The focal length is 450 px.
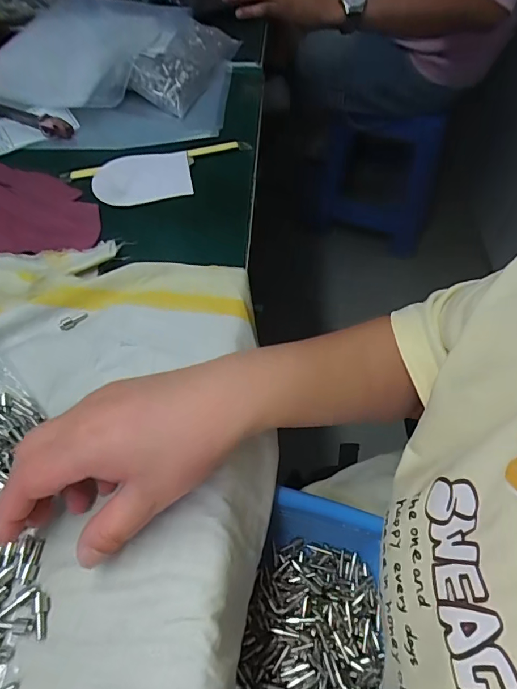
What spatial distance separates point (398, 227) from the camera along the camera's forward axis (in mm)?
1491

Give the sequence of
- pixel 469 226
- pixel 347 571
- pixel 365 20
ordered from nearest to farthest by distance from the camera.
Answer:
pixel 347 571 → pixel 365 20 → pixel 469 226

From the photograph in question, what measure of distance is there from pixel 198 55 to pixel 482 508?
588mm

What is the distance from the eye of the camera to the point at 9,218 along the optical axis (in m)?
0.41

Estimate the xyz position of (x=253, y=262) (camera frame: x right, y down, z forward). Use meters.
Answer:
(-0.017, -0.294, 1.606)

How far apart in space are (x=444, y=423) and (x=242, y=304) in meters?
0.18

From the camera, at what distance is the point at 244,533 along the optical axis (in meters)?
0.29

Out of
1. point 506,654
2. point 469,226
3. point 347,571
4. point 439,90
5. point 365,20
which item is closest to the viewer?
point 506,654

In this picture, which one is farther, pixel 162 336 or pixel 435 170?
pixel 435 170

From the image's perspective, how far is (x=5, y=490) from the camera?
0.22m

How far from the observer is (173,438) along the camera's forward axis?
21.9 centimetres

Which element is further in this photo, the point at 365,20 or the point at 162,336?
the point at 365,20

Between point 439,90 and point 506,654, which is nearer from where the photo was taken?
point 506,654

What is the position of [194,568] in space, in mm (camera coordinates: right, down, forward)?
(-36, 126, 251)

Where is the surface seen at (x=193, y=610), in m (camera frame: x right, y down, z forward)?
(-0.035, 0.143, 0.241)

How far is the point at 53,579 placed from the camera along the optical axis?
9.83 inches

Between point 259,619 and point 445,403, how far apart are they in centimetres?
23.5

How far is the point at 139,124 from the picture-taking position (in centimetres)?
51.1

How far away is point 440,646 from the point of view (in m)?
0.20

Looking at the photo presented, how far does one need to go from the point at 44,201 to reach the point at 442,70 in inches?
38.99

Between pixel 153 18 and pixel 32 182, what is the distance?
27.1cm

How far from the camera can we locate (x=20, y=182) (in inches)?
17.40

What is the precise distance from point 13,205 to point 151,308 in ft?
0.59
